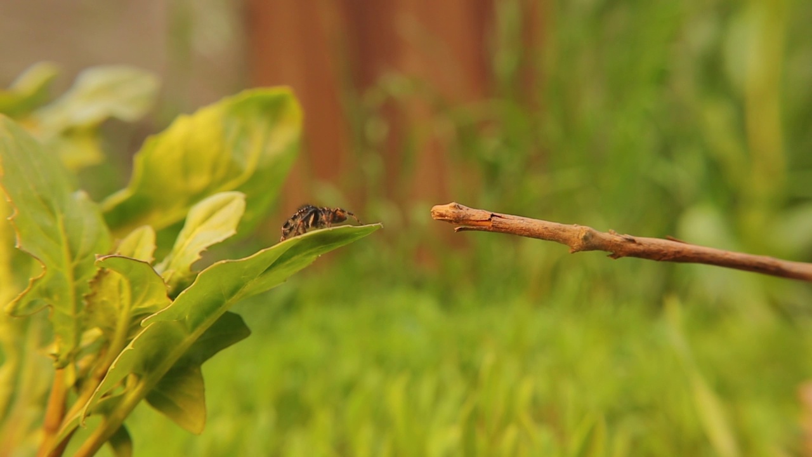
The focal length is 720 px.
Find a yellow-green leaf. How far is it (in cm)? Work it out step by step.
Pixel: (212, 161)
Endpoints: (104, 214), (299, 114)
Apparent size = sqrt((299 - 104)^2 + (214 - 114)^2) = 219 px
Physical size: about 3.0 cm
Depth = focal length * physical size / apparent size = 720 * 3.0 / 219 = 9.9 cm
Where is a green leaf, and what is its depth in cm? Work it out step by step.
Pixel: (208, 309)
Endpoints: (86, 404), (379, 223)
Apparent size = sqrt((379 - 86)^2 + (404 - 223)^2) = 344 px
Physical size: about 3.3 cm
Depth = focal length * physical size / apparent size = 720 * 3.3 / 344 = 6.9 cm
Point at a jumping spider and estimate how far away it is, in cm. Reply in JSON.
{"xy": [313, 219], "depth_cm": 9.3}
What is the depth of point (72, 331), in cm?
7.5
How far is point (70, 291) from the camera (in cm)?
7.5
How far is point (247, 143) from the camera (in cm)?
9.8
